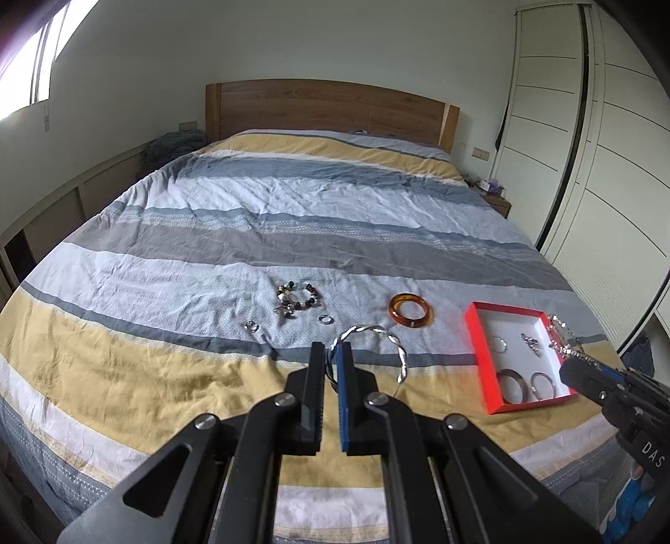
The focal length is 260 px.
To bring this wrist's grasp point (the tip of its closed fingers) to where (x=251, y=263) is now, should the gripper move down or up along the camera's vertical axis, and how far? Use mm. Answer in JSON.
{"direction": "up", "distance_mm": 71}

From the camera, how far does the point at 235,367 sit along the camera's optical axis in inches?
12.34

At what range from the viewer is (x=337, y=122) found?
1.546m

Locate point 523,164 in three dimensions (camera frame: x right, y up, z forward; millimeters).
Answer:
(1434, 879, 1380)

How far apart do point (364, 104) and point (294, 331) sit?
5.654ft

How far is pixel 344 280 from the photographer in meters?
0.475

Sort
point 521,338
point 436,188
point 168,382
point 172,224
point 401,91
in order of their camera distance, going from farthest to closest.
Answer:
point 401,91, point 436,188, point 172,224, point 521,338, point 168,382

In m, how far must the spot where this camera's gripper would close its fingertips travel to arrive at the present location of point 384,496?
0.217

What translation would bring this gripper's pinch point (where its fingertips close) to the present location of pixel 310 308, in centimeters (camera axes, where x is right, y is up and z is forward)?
(-3.5, -0.9, 28.6)

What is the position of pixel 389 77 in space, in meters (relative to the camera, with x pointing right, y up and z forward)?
(0.406, 1.446, 1.363)

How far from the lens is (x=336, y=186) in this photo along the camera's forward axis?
2.977 ft

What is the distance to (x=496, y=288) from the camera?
0.510m

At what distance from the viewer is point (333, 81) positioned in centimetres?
136.6

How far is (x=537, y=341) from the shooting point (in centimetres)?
39.2

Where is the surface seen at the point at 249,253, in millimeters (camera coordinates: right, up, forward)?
(-172, 59, 516)

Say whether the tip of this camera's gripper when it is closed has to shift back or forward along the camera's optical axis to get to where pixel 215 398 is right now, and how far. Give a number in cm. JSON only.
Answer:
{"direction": "forward", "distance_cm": 14.0}

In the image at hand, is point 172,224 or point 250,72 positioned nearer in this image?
point 172,224

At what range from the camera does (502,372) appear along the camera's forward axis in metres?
0.337

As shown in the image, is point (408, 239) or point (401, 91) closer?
point (408, 239)

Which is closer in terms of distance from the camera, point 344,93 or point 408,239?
point 408,239

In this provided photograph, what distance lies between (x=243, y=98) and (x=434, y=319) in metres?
1.857

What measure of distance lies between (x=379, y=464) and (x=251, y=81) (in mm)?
2037

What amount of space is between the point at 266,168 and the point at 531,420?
1.203 meters

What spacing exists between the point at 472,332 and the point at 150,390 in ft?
1.651

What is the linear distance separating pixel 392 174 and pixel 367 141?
42.3 centimetres

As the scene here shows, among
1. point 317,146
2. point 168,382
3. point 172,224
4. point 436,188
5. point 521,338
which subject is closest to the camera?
point 168,382

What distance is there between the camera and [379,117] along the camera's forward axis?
59.89 inches
